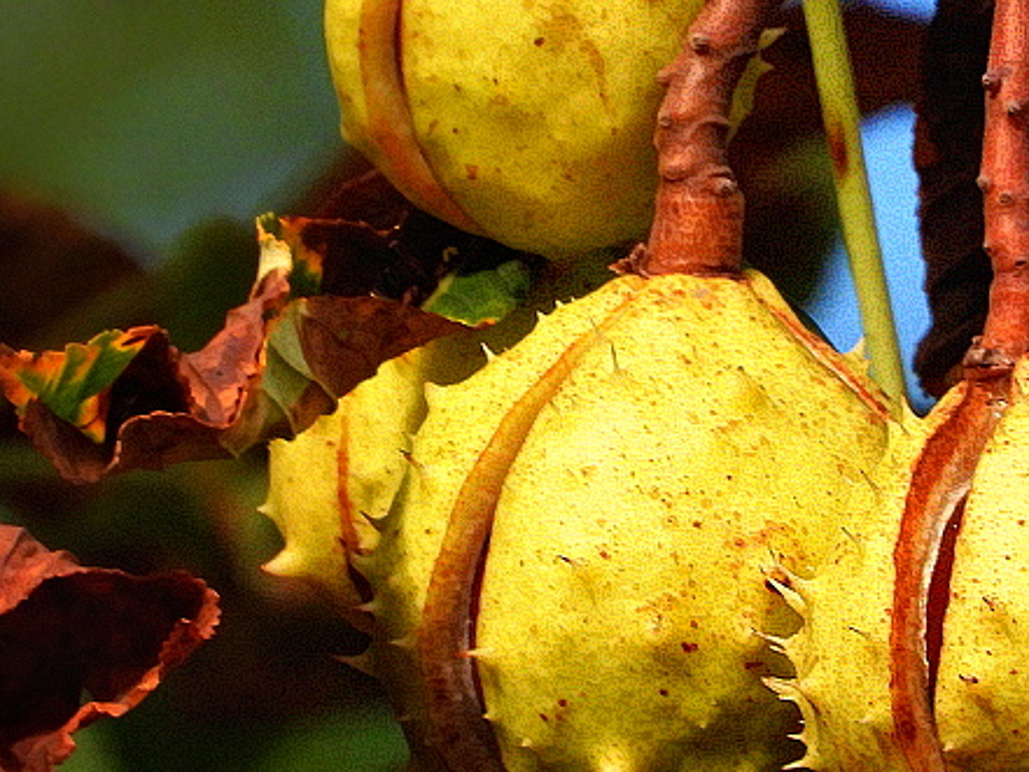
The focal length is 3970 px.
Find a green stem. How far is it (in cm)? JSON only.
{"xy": [831, 71], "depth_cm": 39.5}
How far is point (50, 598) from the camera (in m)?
0.345
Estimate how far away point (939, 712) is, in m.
0.335
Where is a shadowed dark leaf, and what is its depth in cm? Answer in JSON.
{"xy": [257, 348], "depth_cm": 36.4}
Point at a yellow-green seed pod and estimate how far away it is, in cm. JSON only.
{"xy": [624, 565], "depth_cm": 34.5}
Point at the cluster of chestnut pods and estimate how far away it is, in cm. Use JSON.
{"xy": [782, 500], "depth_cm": 34.9}
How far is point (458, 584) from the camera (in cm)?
35.9
